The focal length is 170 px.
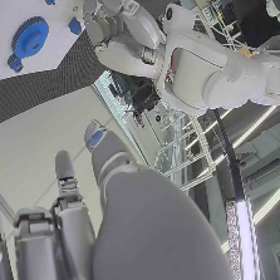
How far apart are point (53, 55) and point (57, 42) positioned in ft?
0.135

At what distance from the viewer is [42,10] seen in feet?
0.675

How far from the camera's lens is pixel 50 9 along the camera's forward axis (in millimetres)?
219

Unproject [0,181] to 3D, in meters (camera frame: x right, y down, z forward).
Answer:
(-0.671, 0.129, 0.630)

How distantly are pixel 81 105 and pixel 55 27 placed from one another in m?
1.073

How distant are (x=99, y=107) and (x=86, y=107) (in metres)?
0.183

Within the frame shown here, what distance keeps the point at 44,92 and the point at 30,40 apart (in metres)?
0.275

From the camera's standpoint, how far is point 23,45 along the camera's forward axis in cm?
20.6

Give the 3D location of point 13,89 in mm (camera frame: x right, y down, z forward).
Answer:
(-262, -101, 298)

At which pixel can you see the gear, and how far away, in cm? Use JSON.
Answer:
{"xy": [28, 40], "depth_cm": 20.7}

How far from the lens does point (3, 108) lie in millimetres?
312

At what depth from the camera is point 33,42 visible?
0.215 m

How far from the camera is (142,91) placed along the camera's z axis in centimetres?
230.3

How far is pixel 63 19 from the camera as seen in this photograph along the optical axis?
0.265 m

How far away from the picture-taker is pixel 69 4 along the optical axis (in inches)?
9.63
